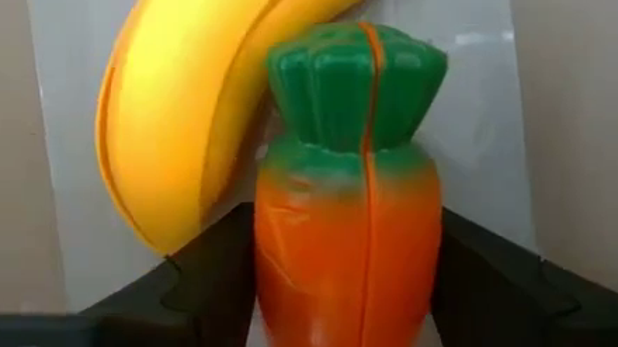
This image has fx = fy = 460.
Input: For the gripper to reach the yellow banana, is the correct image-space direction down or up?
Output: up
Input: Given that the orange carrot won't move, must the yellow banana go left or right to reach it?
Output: right
